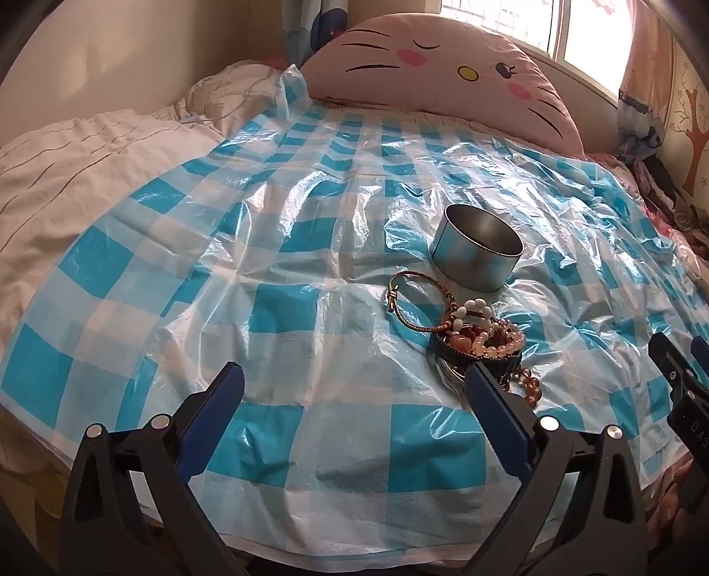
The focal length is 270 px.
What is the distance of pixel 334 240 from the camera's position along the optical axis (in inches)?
10.91

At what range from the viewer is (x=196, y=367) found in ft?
0.530

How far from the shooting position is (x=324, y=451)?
130 mm

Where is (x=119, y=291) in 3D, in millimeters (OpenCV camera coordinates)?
(-181, 2, 155)

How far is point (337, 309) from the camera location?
0.692 feet

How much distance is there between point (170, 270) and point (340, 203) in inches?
8.35

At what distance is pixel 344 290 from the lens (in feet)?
0.736

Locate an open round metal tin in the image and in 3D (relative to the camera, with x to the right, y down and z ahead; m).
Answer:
(477, 255), at (0.119, -0.032, 0.240)

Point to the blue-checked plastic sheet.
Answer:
(275, 310)

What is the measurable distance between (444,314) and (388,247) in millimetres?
90

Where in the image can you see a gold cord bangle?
[410, 301]

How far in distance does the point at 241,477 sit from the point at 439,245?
26.6 cm

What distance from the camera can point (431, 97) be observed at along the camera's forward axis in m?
0.726

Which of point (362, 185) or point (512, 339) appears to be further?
point (362, 185)

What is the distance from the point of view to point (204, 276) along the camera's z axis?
8.46 inches

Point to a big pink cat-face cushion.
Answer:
(443, 67)

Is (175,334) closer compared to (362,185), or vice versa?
(175,334)

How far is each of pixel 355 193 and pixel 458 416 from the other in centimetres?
28.9

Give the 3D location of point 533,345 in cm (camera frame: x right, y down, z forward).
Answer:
(16.8, 5.3, 20.9)

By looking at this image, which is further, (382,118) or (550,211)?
(382,118)

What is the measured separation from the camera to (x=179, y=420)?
6.4cm
